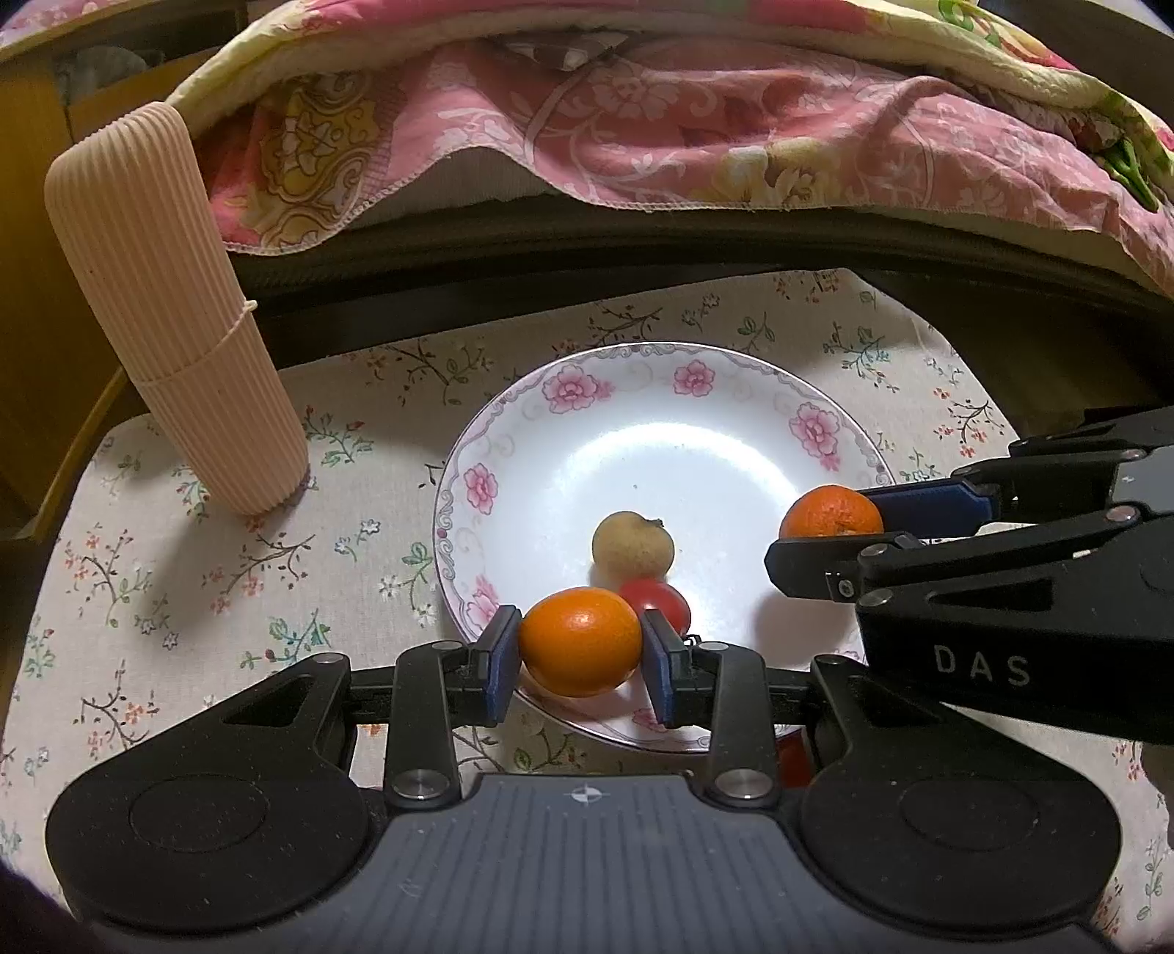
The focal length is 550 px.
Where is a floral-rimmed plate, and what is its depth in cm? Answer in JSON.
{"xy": [703, 439], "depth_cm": 24.5}
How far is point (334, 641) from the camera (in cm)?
19.5
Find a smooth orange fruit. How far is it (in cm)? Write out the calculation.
Pixel: (580, 637)
Endpoints: (567, 589), (594, 694)
Apparent size = √((594 − 567)² + (694 − 589)²) = 108 px
True size ≈ 2.9 cm
Depth = focal length × true size / apparent size = 550 × 2.9 / 108 = 14.8 cm
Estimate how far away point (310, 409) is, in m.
0.272
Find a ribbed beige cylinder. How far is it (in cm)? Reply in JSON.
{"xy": [189, 382], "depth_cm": 16.2}
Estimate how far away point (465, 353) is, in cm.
27.8
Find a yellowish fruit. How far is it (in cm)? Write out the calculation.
Pixel: (629, 548)
Endpoints: (592, 552), (671, 539)
Apparent size = √((671 − 592)² + (552 − 539)²) = 80 px
True size ≈ 2.9 cm
Depth = focal length × true size / apparent size = 550 × 2.9 / 80 = 19.9 cm
